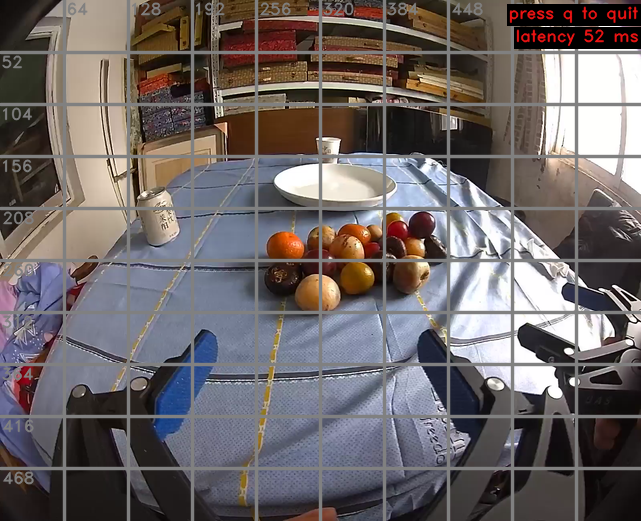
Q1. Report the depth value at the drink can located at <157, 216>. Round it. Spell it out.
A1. Thirteen inches

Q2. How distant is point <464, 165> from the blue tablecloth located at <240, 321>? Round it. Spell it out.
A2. Sixty-nine inches

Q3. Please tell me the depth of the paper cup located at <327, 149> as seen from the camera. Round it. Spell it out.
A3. Twenty-six inches

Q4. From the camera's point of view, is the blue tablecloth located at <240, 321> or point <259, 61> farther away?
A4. Point <259, 61>

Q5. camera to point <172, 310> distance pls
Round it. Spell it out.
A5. Ten inches

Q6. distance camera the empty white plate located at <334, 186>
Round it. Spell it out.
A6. Twenty-one inches

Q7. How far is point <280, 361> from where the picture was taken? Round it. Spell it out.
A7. Eight inches

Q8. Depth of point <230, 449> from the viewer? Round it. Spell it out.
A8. Five inches

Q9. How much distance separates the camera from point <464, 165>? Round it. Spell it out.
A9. Fifty-five inches

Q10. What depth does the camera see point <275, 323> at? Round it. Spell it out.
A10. Ten inches

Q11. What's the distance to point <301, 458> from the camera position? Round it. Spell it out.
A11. Five inches

